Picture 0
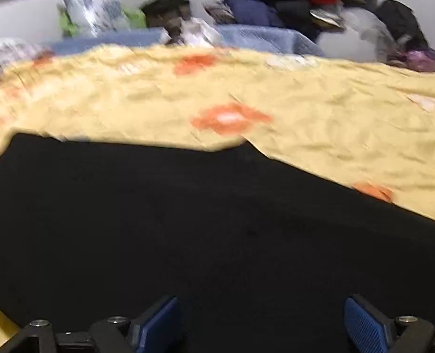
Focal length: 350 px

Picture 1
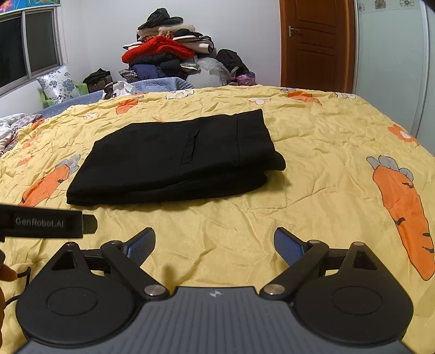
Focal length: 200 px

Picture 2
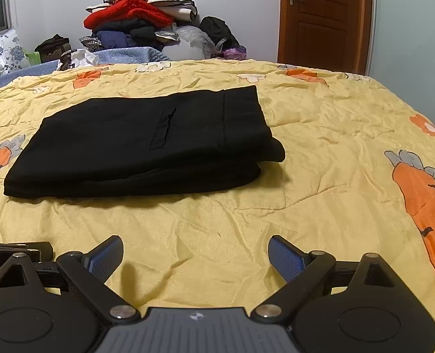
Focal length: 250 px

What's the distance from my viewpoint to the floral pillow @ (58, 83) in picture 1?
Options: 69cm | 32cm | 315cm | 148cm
148cm
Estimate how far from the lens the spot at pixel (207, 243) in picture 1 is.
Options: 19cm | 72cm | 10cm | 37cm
19cm
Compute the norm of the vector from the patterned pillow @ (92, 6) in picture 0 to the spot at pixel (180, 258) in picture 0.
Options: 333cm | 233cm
233cm
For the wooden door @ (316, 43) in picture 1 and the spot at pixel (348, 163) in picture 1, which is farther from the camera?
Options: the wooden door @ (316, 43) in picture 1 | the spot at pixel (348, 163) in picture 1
the wooden door @ (316, 43) in picture 1
